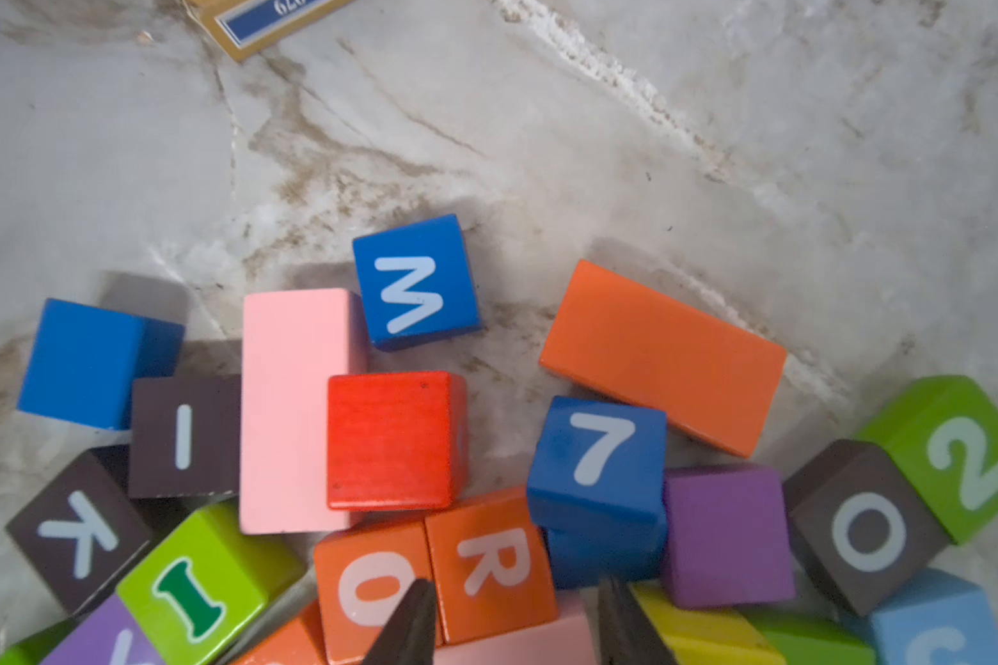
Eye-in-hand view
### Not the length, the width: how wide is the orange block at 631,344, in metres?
0.027 metres

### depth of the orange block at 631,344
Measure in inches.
4.4 inches

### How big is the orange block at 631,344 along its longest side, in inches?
2.3 inches

